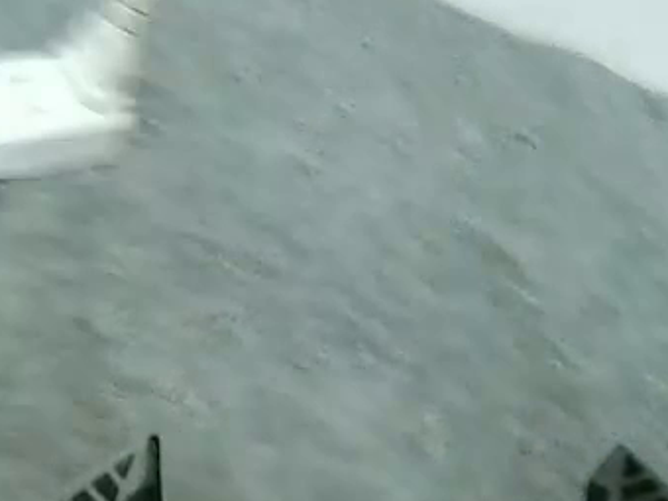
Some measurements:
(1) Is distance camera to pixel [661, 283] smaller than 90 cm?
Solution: Yes.
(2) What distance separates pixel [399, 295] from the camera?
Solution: 31.0 cm.
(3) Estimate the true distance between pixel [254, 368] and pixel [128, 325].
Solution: 3.9 cm.
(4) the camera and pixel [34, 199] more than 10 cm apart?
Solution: Yes.
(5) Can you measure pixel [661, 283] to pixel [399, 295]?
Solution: 15.5 cm.
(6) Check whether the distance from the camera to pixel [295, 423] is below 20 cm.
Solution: No.
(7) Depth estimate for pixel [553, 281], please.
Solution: 36.4 cm.
